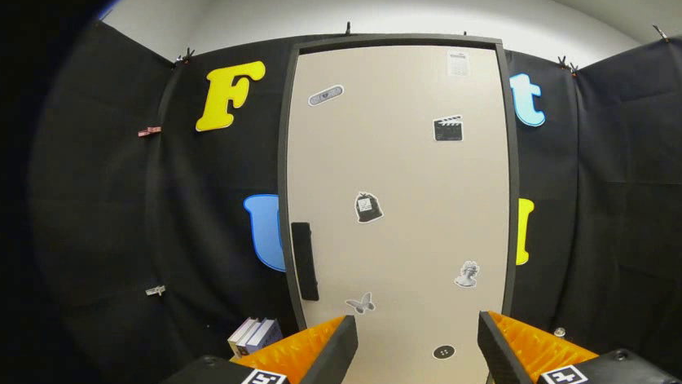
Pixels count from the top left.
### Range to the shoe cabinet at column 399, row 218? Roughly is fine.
around 15 inches

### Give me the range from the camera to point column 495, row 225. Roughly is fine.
around 14 inches

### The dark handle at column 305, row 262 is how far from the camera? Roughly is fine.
around 16 inches

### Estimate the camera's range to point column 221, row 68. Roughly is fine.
around 37 inches

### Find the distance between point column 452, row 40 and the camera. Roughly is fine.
around 14 inches

